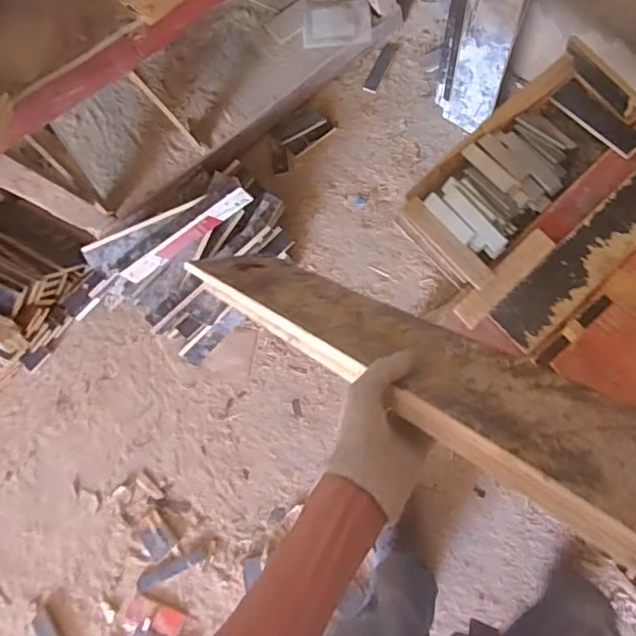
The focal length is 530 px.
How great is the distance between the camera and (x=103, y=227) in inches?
62.68

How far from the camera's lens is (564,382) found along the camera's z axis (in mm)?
503

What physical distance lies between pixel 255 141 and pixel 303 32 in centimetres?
36.9

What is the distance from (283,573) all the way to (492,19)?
1168 mm

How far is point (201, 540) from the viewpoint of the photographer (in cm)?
154.4

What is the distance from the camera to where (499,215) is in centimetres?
80.4

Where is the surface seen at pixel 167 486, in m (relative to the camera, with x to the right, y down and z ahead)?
(-0.356, 0.401, 1.610)

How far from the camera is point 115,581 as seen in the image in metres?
1.574

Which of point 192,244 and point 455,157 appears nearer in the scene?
point 455,157

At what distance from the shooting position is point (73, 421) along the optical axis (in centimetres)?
166.4

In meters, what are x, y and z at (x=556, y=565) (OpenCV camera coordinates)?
(0.578, 0.571, 1.327)

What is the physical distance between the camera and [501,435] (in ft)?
1.372

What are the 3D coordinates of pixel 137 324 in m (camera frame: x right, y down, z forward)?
(-0.476, -0.010, 1.659)

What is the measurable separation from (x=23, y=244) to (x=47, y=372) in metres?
0.386

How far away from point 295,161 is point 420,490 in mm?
1007

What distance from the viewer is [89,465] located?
1667 millimetres

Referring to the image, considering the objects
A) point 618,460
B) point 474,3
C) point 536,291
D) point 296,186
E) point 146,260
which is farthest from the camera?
point 296,186

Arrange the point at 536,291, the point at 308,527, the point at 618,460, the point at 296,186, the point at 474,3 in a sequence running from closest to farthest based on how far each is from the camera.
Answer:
the point at 618,460 → the point at 308,527 → the point at 536,291 → the point at 474,3 → the point at 296,186

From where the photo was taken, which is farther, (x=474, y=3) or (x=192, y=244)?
(x=192, y=244)

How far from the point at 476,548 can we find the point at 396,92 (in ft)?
4.271

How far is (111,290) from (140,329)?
0.435 feet

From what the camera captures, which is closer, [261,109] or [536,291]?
[536,291]

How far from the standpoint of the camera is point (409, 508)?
1.437m
